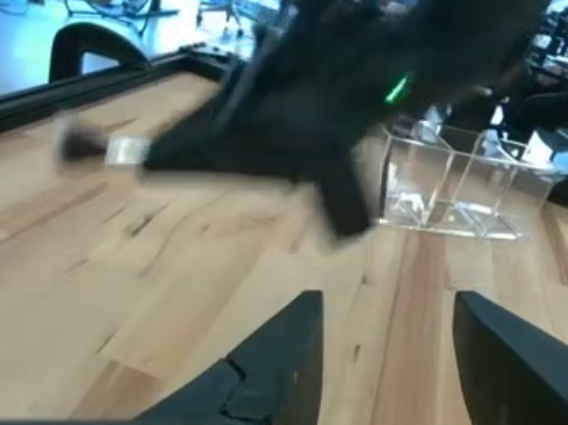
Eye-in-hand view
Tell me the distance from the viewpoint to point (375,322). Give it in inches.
13.4
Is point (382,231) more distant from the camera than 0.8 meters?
No
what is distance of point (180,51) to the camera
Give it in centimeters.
70.9
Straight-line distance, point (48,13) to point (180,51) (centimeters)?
360.0
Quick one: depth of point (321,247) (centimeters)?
40.5
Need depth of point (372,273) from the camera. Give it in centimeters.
38.8
